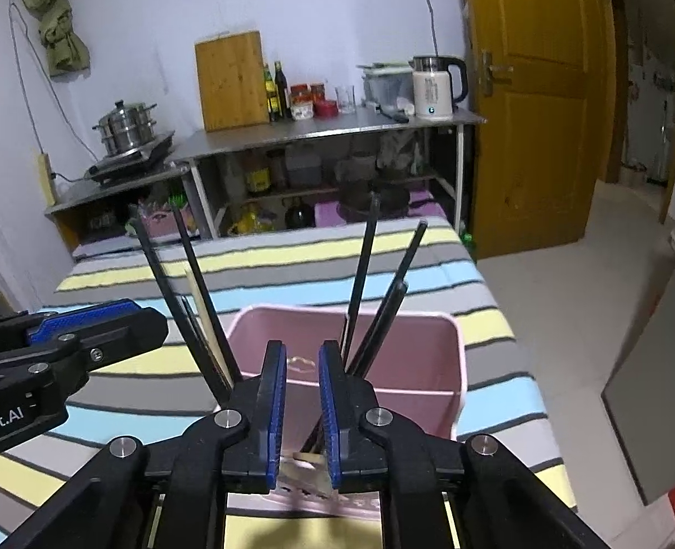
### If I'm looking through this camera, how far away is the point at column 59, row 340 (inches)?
Around 3.5in.

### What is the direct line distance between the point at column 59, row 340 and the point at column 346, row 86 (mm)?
Around 1459mm.

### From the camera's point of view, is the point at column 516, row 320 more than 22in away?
Yep.

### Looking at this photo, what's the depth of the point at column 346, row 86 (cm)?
Around 129.3cm.

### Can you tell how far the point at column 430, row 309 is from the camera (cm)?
Around 41.1cm.

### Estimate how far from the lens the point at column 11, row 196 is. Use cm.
Around 85.6cm.

